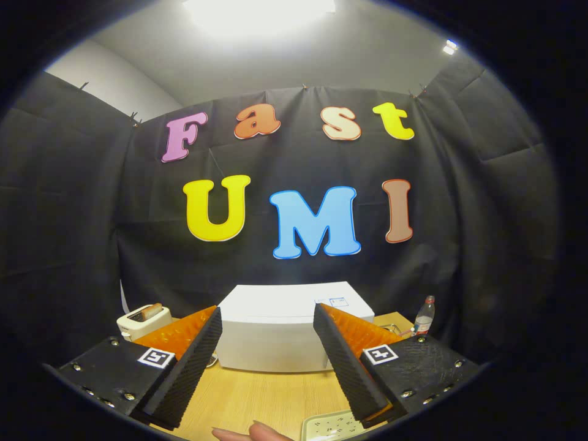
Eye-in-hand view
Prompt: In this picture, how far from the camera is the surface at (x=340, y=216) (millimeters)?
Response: approx. 751 millimeters

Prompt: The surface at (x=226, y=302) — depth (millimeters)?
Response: approx. 483 millimeters

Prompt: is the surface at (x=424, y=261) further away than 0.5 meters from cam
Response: yes

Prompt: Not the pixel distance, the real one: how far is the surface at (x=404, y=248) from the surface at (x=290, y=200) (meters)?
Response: approx. 0.526 meters

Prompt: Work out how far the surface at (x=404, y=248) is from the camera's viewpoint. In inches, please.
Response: approx. 29.4 inches

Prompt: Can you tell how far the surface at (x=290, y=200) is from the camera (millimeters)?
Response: approx. 762 millimeters

